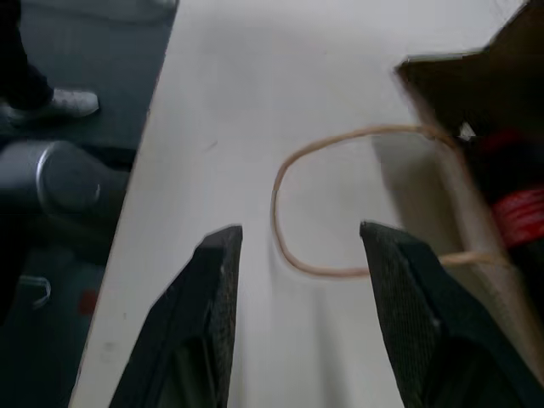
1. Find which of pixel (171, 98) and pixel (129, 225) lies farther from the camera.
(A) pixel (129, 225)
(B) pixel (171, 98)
B
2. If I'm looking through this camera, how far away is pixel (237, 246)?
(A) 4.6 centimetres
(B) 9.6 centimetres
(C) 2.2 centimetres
B
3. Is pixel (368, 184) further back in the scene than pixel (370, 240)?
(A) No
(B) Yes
B
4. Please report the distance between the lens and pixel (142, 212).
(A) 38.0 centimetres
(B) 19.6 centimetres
B
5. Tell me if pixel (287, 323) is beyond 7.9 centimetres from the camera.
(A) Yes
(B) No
A
